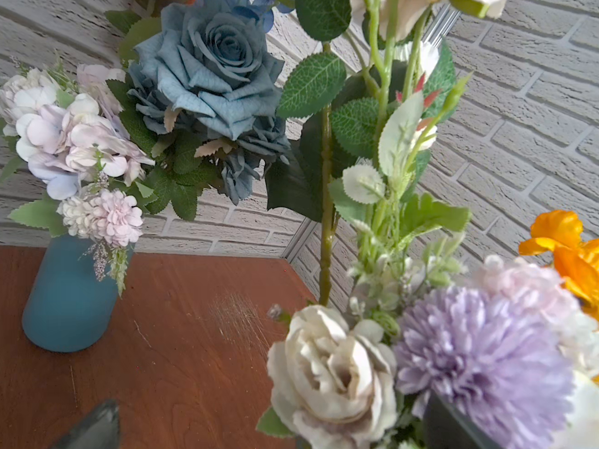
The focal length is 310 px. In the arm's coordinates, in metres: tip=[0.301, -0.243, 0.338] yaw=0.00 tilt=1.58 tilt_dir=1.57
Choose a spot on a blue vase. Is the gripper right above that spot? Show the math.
Blue vase: pixel (65, 318)
Going straight down, the gripper lands: below the picture
Error right in the picture ~ -0.135 m
Error up in the picture ~ 0.232 m
Picture right, in the arm's axes = (cos(yaw), sin(yaw)) = (cos(0.00), sin(0.00)) = (1.000, 0.000)
Picture up, in the arm's axes = (-sin(yaw), cos(yaw)) = (0.000, 1.000)
Move = error right * picture right + error up * picture up = -0.135 * (1.000, 0.000) + 0.232 * (0.000, 1.000) = (-0.135, 0.232) m
Goal = tip + move = (0.301, -0.243) + (-0.135, 0.232) = (0.166, -0.011) m
Length of the move = sqrt((-0.135)**2 + 0.232**2) = 0.268 m
Lined up (within 0.02 m)? 0.268 >= 0.02, so no
